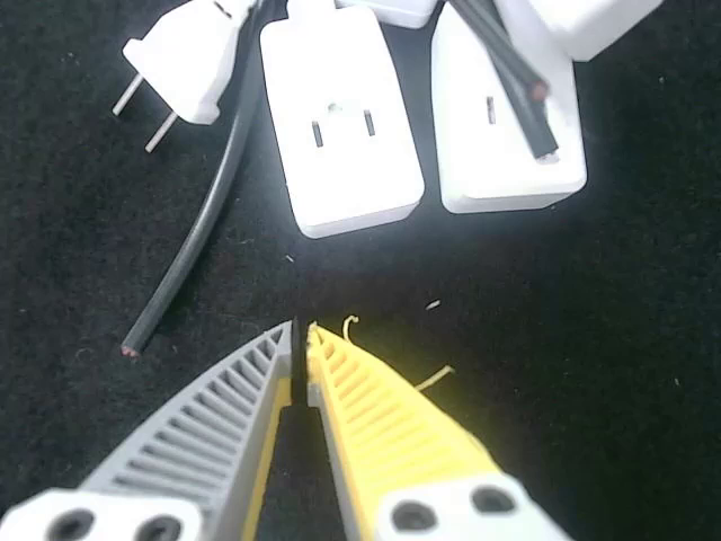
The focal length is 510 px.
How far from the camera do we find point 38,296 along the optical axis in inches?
5.10

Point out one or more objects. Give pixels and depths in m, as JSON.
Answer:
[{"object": "outlet socket", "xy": [338, 131], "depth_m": 0.119}, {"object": "loose plug", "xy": [186, 61], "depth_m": 0.121}]

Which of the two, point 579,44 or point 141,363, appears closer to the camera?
point 579,44

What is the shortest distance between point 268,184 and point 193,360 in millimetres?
49

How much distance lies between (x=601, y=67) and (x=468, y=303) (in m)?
0.074

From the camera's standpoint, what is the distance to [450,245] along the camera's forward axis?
0.443 ft

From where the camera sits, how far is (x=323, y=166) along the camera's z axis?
11.8 cm

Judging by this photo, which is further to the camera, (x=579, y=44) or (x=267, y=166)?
(x=267, y=166)

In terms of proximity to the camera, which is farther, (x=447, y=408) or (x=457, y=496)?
(x=447, y=408)

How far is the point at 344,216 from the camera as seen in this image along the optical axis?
0.384 ft

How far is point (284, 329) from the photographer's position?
0.397 feet

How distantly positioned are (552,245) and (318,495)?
0.088 meters

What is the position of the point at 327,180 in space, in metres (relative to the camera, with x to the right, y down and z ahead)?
(-0.005, -0.019, 0.117)

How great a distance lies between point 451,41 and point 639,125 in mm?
59

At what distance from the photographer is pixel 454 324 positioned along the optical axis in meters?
0.134

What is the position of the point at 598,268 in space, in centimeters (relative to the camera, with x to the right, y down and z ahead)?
(6.6, 0.2, 13.6)

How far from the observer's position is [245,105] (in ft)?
0.441

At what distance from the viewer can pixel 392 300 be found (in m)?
0.134
